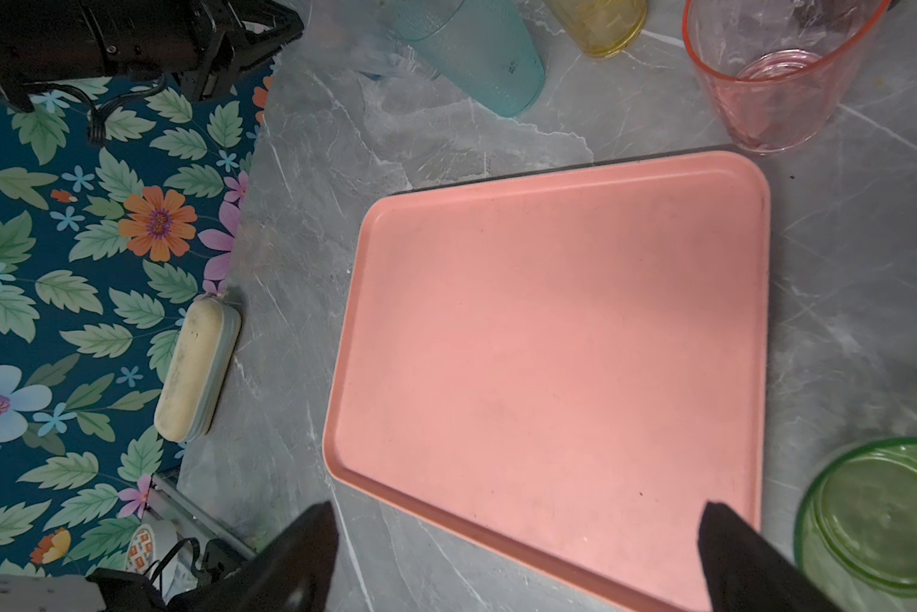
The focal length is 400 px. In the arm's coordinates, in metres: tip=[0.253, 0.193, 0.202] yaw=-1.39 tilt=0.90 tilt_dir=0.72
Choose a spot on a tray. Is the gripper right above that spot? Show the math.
Tray: at (547, 333)
Spot straight below the gripper: (674, 460)
Offset right in the image ≈ -0.084 m
Offset up in the image ≈ 0.081 m
Image right, in the arm's axes = (cos(yaw), sin(yaw)) = (cos(-1.39), sin(-1.39)) = (0.180, -0.984)
Image up, in the arm's axes = (-sin(yaw), cos(yaw)) = (0.984, 0.180)
Move = offset right × image right + offset up × image up = -0.084 × (0.180, -0.984) + 0.081 × (0.984, 0.180) = (0.065, 0.097) m
Goal = tip + move = (0.253, 0.193) + (0.065, 0.097) = (0.318, 0.290) m
Distance to move = √(0.065² + 0.097²) = 0.117 m
Lined up (within 0.02 m)? 0.117 ≥ 0.02, so no
